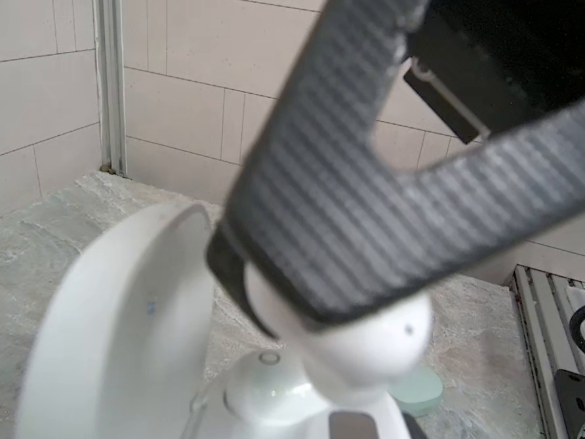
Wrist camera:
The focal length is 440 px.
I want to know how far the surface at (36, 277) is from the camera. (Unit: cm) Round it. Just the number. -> 53
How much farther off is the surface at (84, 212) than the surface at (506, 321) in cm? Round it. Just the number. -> 10
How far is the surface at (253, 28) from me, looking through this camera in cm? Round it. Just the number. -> 67
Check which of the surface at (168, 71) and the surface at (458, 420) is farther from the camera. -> surface at (168, 71)
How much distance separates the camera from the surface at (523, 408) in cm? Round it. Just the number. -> 46
